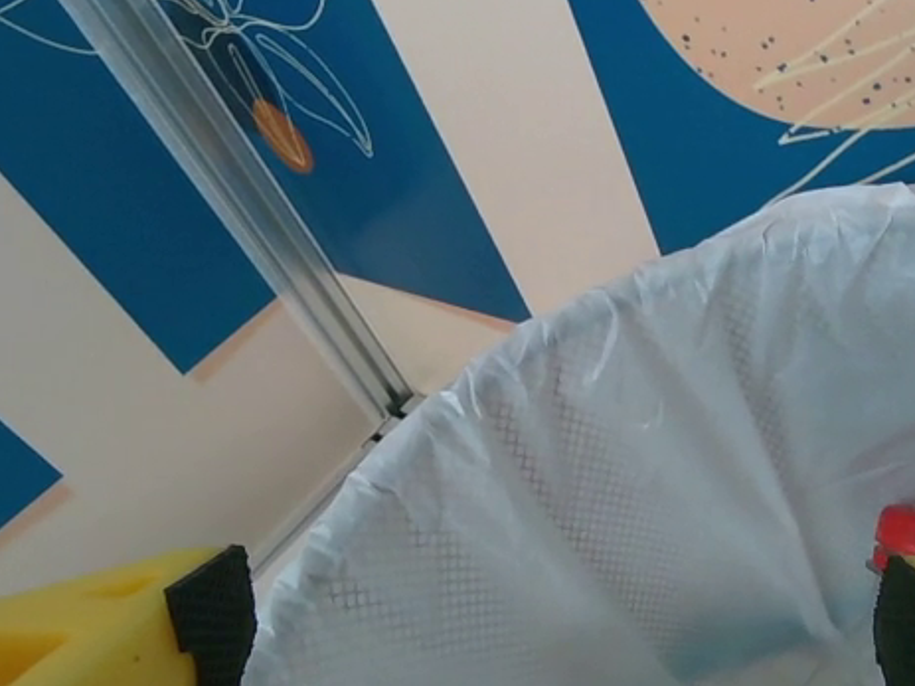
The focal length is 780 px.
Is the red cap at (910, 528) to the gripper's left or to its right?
right
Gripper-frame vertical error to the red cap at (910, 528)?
0.094 meters down
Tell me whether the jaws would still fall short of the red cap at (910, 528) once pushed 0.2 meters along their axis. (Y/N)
N
